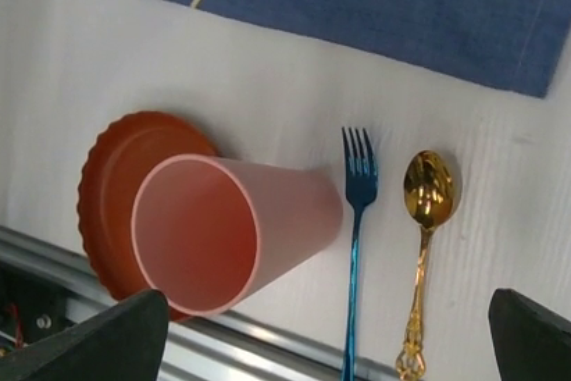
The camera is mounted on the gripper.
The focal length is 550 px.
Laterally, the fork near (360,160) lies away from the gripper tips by 2 centimetres right.
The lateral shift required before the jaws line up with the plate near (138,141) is 17 centimetres left.
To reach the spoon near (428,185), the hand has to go right.
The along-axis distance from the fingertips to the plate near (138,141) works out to 27 centimetres.
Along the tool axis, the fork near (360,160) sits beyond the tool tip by 19 centimetres.
